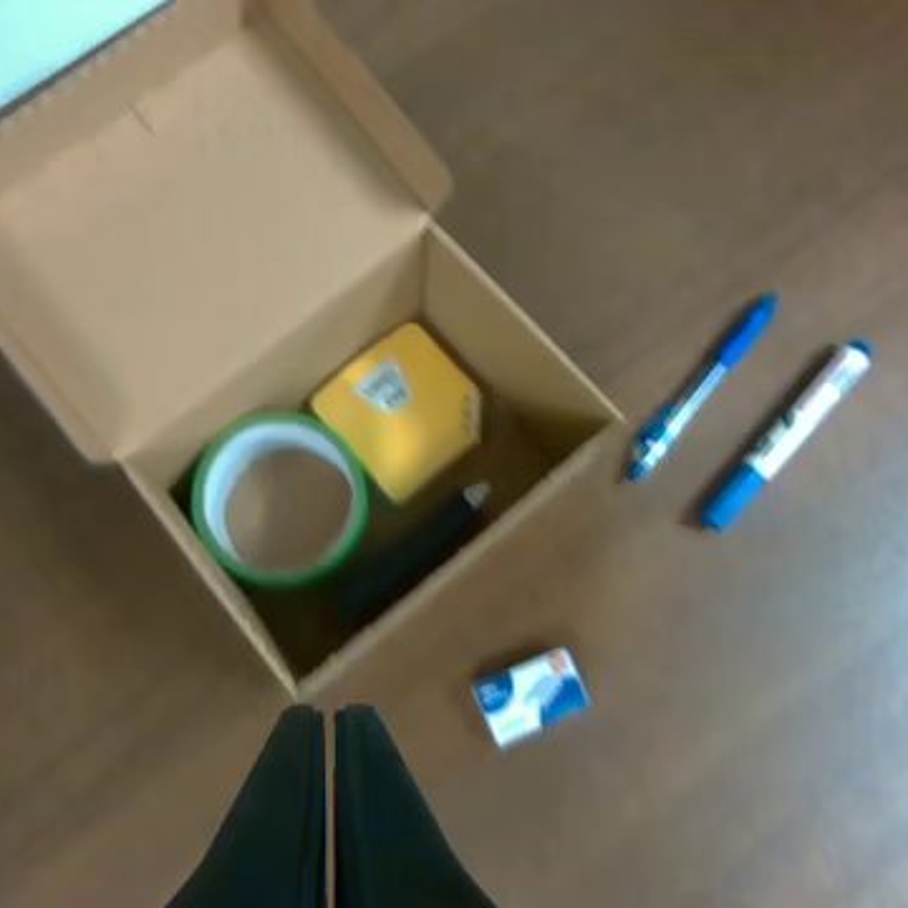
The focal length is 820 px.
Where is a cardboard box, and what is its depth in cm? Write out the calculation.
Pixel: (182, 238)
Opposite edges: (88, 458), (447, 179)
Apparent size = sqrt((447 - 88)^2 + (458 - 179)^2) = 455 px
Real size ≈ 21.0 cm
Depth = focal length * real size / apparent size = 820 * 21.0 / 455 = 37.8 cm
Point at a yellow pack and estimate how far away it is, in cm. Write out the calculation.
Pixel: (397, 404)
Opposite edges: (359, 358), (450, 462)
Apparent size = sqrt((450 - 359)^2 + (462 - 358)^2) = 138 px
Real size ≈ 8.0 cm
Depth = focal length * real size / apparent size = 820 * 8.0 / 138 = 47.5 cm
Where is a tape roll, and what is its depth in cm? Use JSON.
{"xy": [273, 432], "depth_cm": 43.7}
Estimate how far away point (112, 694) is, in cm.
44.9
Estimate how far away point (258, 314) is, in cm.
39.5
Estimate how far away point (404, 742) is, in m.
0.431
